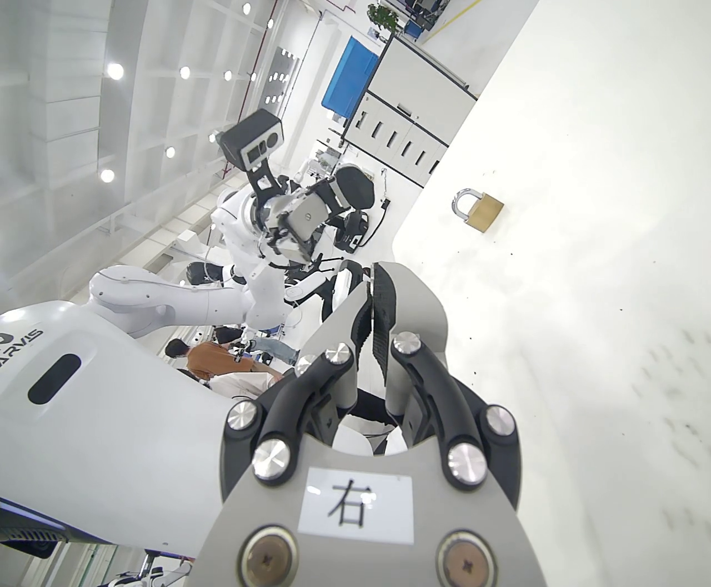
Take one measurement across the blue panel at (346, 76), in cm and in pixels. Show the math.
Actual size ≈ 21.3 cm
Endpoints: (334, 71), (364, 85)
Size in pixels = √((364 − 334)² + (85 − 71)²) = 33 px
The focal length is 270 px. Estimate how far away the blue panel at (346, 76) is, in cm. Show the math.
Depth = focal length × actual size / size in pixels = 270 × 21.3 / 33 = 174.3 cm
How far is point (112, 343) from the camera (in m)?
0.35
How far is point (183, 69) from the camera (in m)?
3.47
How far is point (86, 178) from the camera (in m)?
2.93
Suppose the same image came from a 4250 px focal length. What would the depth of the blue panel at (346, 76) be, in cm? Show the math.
Depth = focal length × actual size / size in pixels = 4250 × 21.3 / 33 = 2743.2 cm
